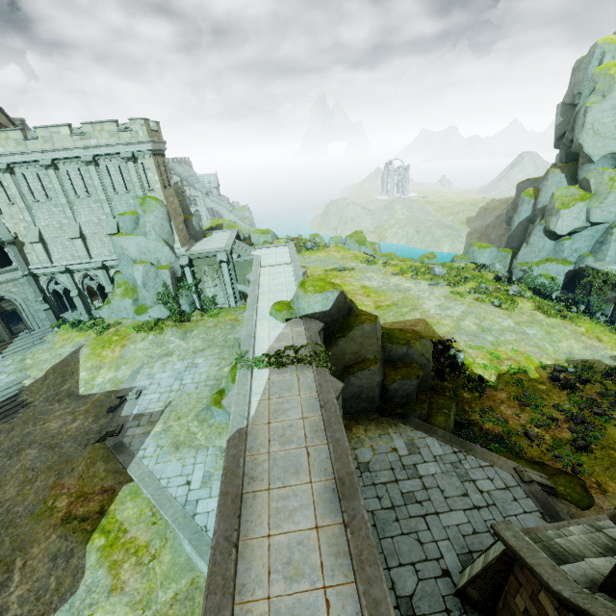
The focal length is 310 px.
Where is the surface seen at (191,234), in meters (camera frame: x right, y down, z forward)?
(-12.12, -7.63, 31.92)

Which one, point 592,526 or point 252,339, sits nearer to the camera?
point 592,526

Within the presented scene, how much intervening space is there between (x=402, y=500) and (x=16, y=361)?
31830mm

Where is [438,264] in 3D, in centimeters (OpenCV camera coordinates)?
(1469, -493, 3469)

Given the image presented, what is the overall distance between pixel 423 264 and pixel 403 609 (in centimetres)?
3333

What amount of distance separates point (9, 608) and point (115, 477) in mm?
5345

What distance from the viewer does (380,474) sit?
1455cm

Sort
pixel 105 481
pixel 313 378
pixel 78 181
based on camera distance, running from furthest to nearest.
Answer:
pixel 78 181 > pixel 105 481 > pixel 313 378

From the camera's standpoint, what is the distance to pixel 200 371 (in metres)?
22.9

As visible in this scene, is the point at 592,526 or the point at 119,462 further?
the point at 119,462

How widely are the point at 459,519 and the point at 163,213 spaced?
29.1 m

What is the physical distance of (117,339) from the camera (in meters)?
26.1

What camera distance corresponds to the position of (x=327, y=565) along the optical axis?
759 cm

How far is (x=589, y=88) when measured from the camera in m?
29.3

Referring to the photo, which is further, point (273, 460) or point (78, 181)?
point (78, 181)

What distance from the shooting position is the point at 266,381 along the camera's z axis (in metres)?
13.9

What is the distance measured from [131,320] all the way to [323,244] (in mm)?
28065

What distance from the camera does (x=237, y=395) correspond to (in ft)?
42.4

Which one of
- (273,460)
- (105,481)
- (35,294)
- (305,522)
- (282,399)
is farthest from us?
(35,294)

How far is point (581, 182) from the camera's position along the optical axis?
28.9 meters

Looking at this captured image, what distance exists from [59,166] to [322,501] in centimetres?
3149

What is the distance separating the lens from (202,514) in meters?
13.6

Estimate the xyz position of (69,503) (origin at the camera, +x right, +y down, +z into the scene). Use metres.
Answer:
(-12.01, 9.87, 15.52)
